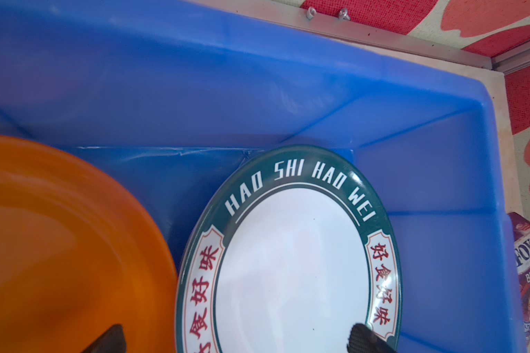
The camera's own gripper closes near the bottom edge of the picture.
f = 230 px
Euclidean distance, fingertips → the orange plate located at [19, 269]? About 10.2 cm straight-line.
